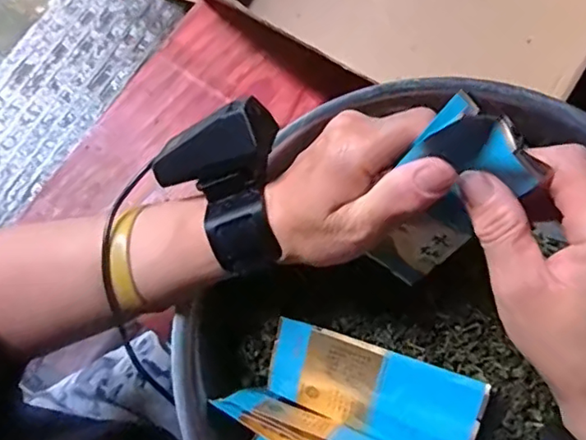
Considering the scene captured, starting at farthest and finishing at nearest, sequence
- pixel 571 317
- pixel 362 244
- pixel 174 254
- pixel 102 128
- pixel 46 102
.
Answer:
1. pixel 46 102
2. pixel 102 128
3. pixel 174 254
4. pixel 362 244
5. pixel 571 317

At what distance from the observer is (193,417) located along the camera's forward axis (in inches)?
13.63

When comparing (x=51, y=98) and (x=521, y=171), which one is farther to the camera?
(x=51, y=98)

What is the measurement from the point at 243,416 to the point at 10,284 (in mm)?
152

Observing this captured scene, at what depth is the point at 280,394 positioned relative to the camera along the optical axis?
0.37 m

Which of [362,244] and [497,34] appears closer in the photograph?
[362,244]

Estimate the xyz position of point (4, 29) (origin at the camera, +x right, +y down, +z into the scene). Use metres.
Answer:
(-0.639, -0.423, 1.332)

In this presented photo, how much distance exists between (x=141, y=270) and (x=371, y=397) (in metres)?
0.15

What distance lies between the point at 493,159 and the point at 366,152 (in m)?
0.06

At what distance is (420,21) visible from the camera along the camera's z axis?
20.58 inches

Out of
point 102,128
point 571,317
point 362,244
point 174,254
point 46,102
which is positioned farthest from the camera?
point 46,102

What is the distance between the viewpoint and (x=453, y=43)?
0.52 m

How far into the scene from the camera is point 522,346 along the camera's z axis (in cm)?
24.3

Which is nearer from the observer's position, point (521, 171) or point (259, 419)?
point (521, 171)

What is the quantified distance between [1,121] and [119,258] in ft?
3.21

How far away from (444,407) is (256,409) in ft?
0.36

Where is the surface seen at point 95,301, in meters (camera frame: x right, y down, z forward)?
(-0.114, 0.047, 0.343)

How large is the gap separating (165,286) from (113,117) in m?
0.23

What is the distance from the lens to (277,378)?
368 millimetres

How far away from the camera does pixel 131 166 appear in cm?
50.1

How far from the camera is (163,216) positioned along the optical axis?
337 millimetres

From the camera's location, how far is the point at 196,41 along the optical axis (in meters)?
0.52

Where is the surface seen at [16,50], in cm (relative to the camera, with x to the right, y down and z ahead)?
(-55.5, -34.0, 120.4)
